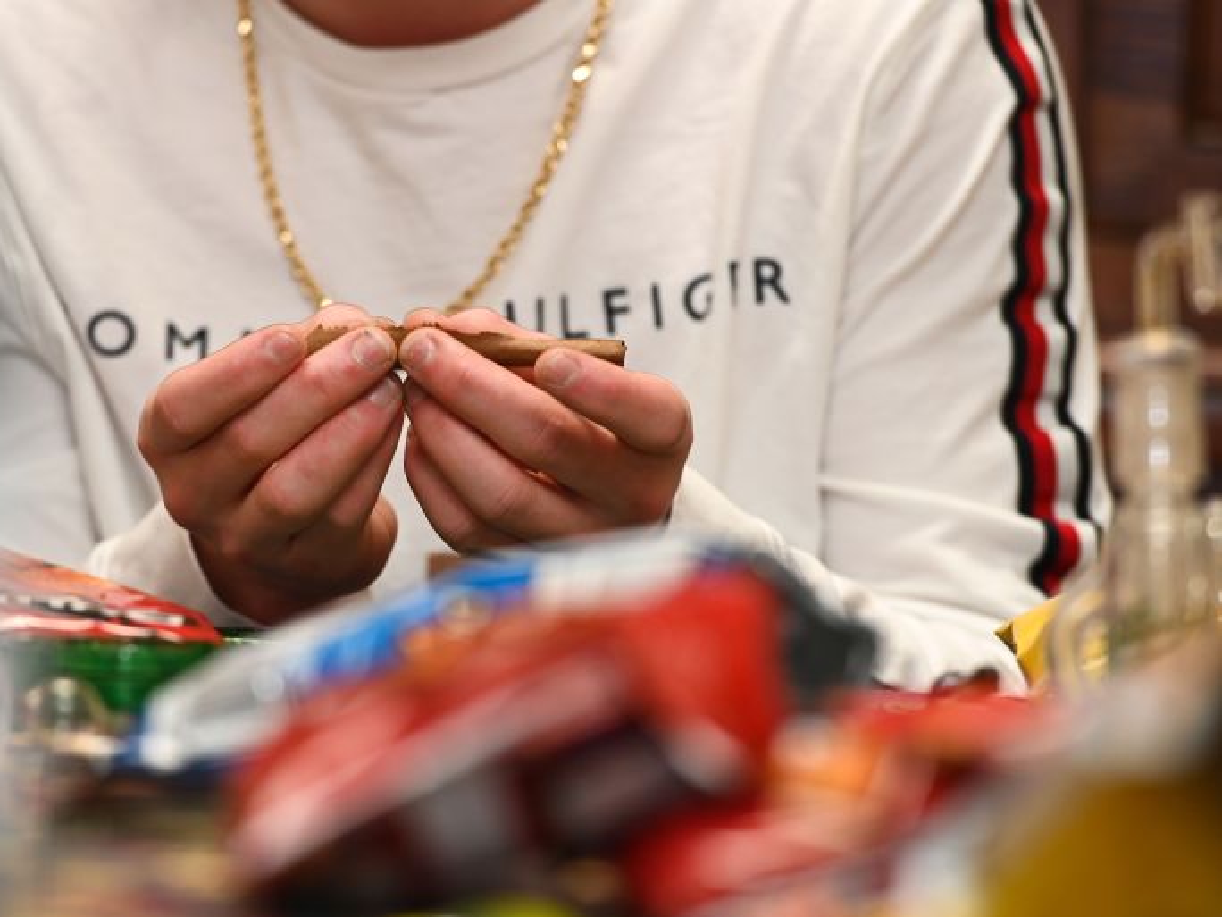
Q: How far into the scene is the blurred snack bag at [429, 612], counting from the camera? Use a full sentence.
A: From the look of it, the blurred snack bag at [429, 612] is 855 millimetres from the camera.
